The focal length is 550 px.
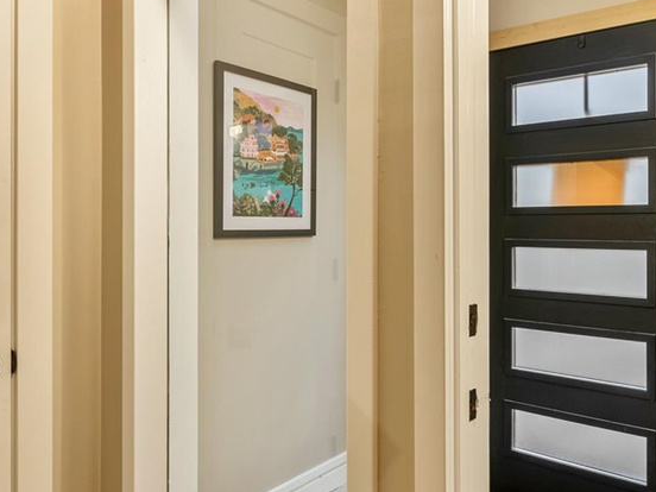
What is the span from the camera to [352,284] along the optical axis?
3.32 ft

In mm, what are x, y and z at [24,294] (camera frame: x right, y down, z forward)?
(-760, 120, 1457)

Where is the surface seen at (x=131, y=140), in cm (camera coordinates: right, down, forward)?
(-52, -28, 150)

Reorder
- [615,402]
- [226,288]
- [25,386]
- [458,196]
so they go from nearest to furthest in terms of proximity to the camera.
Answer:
[458,196]
[25,386]
[226,288]
[615,402]

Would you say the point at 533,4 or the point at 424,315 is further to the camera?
the point at 533,4

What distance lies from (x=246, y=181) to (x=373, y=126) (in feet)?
2.57

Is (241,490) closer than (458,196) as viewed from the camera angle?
No

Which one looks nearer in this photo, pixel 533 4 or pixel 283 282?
pixel 283 282

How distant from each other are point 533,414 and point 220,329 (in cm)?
146

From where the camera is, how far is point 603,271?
2.17 m

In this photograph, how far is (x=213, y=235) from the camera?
1.72m

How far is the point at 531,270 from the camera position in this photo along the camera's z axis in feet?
7.76

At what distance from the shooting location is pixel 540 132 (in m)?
2.31

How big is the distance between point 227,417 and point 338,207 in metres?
0.84

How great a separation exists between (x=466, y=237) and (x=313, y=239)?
2.62ft

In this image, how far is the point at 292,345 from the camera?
6.05ft

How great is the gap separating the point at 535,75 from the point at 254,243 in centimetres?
144

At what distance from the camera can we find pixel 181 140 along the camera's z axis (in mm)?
1603

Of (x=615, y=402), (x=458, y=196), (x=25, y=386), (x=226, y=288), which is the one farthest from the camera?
(x=615, y=402)

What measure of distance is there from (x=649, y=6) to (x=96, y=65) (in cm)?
197

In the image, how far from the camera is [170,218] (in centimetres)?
160

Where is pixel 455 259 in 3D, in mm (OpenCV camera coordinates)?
(216, 23, 913)

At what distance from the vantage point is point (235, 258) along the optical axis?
5.80 ft
